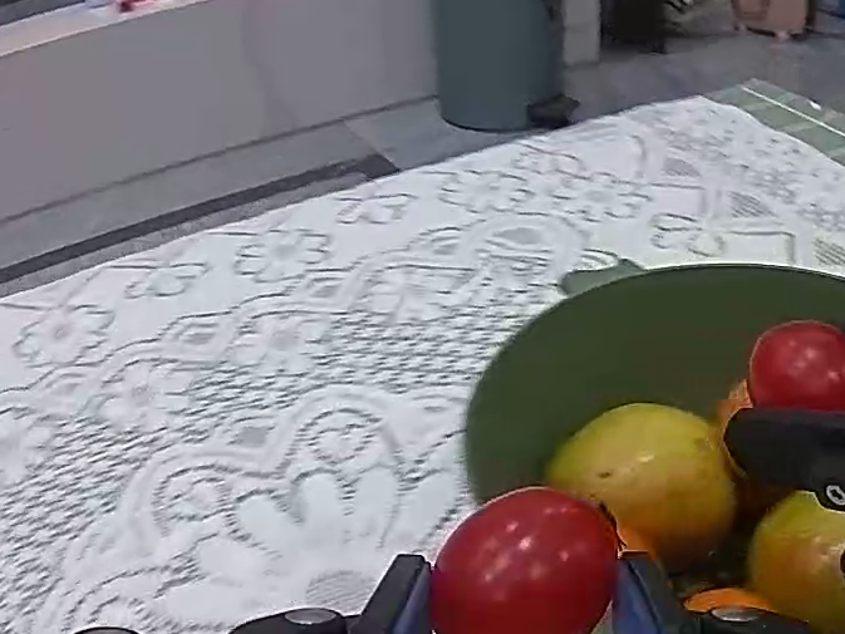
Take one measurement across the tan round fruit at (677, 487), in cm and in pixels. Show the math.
True span ≈ 6.1 cm
Edges: (587, 424), (731, 525)
Span in the image = √((731 - 587)² + (525 - 424)²) = 176 px
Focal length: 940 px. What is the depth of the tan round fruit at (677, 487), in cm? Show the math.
Depth = focal length × true span / span in the image = 940 × 6.1 / 176 = 32.6 cm
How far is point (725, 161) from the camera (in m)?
0.637
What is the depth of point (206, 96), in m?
1.631
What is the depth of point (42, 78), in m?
1.443
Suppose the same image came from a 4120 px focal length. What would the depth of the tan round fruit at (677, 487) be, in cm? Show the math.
Depth = focal length × true span / span in the image = 4120 × 6.1 / 176 = 142.8 cm
